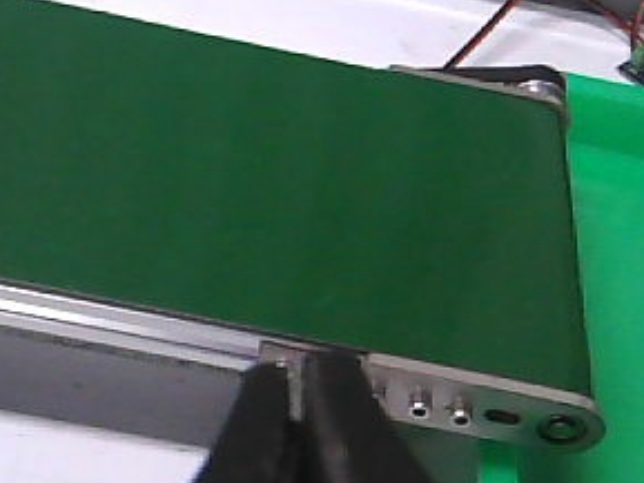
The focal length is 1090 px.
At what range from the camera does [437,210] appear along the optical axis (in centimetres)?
40.3

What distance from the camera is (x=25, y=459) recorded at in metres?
0.384

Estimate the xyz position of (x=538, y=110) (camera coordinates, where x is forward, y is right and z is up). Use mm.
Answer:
(452, 89, 54)

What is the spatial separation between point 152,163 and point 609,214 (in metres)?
0.232

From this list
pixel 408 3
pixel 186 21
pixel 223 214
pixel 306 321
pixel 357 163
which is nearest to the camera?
pixel 306 321

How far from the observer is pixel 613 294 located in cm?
48.3

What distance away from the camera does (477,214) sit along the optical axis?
1.329 ft

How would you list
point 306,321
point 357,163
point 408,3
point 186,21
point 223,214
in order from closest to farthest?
point 306,321
point 223,214
point 357,163
point 186,21
point 408,3

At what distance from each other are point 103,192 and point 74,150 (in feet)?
0.075

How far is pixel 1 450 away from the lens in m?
0.383

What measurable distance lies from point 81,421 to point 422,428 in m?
0.122

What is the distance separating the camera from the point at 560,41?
60.9 cm

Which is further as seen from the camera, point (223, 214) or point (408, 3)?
point (408, 3)

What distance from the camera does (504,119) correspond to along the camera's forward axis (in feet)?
1.461

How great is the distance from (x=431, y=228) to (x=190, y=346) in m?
0.099

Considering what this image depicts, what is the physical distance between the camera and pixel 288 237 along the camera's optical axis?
1.249 ft

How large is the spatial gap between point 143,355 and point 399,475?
278mm

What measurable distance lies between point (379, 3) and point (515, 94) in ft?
0.563

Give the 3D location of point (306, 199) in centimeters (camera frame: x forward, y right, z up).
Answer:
(39.5, -0.6, 1.5)

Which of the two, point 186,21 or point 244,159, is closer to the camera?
point 244,159

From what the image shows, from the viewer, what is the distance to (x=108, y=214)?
0.371 m

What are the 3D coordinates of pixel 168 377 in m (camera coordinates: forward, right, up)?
(0.371, -0.051, -0.045)
